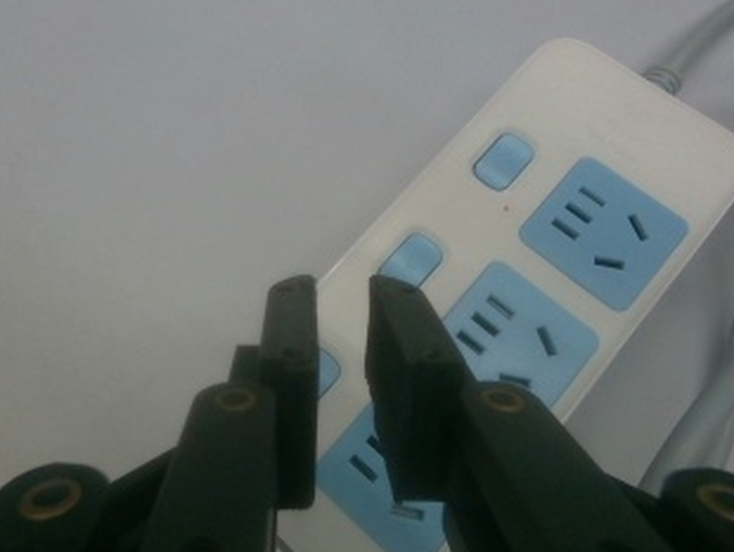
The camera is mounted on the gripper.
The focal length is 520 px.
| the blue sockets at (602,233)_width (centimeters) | 3.5 |
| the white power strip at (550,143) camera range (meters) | 0.150 |
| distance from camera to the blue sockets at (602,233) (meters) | 0.141 |
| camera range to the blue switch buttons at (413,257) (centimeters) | 14.2 |
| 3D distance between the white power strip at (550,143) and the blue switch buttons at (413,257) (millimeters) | 55 |
